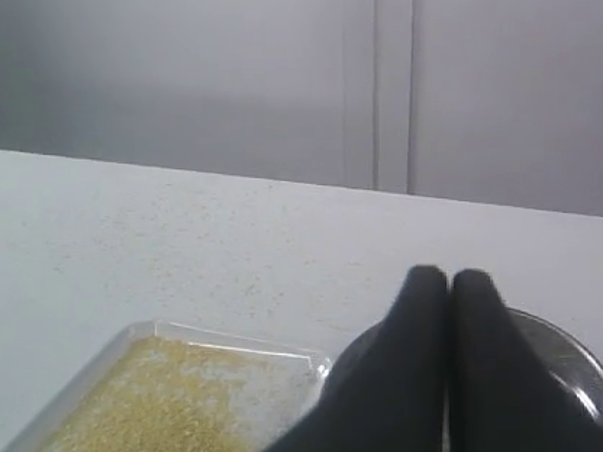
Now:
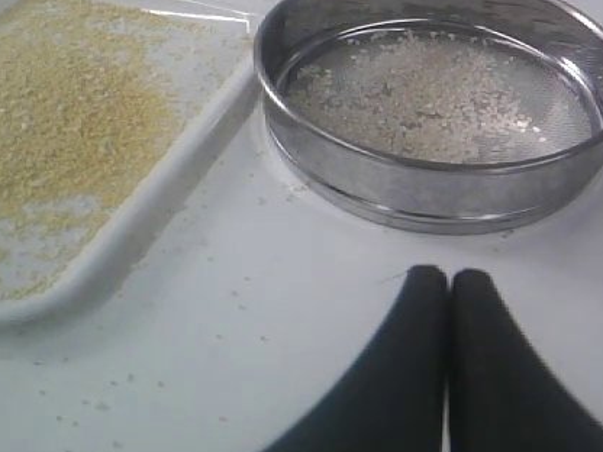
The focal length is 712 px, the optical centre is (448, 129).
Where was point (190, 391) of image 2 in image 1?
out of view
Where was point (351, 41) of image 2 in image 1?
hidden
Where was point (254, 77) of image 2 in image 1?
hidden
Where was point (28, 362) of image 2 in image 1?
out of view
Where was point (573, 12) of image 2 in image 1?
[575, 347]
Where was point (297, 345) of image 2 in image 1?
out of view
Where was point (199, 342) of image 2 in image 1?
out of view
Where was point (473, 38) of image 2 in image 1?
hidden
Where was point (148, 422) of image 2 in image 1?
out of view
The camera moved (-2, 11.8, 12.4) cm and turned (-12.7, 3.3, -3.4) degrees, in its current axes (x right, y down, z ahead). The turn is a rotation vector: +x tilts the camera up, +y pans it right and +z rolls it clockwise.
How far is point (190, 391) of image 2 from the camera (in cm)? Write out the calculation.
Match in image 1: out of view, so can't triangulate
Depth by eye ≈ 26.4 cm
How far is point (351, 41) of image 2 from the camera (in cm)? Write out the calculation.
Match in image 1: hidden, so can't triangulate
Depth by eye ≈ 46.9 cm
